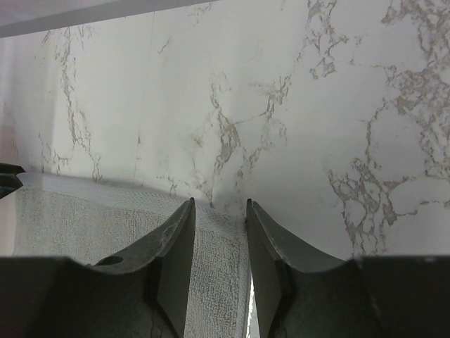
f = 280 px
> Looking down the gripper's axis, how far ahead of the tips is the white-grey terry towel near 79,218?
4 centimetres
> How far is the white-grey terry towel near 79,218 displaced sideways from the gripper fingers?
Left 12 centimetres
